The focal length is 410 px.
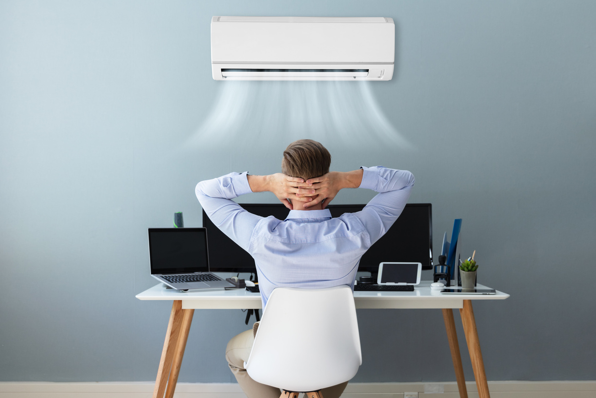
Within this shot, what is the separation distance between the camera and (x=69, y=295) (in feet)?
7.66

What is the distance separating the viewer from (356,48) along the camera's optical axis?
2222 millimetres

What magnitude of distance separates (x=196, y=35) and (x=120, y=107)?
1.92 ft

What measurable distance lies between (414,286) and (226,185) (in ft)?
3.71

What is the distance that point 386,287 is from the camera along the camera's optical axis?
1.90 meters

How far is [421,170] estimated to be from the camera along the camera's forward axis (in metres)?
2.34

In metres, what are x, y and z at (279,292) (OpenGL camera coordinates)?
(-0.05, -0.28, -1.21)

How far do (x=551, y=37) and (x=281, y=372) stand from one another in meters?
2.34

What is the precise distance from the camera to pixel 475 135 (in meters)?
2.34

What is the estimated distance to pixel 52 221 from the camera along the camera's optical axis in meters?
2.33

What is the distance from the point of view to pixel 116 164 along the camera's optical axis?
7.64ft

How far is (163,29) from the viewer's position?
2.32 metres

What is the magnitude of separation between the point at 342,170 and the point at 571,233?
136 cm

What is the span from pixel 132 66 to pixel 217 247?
114 centimetres

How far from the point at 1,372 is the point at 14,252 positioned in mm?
677

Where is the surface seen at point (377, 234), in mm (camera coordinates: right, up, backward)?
(259, -114, -1330)

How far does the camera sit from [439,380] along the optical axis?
2.32 m

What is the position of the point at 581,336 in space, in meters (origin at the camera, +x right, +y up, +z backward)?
(1.63, -0.79, -2.35)
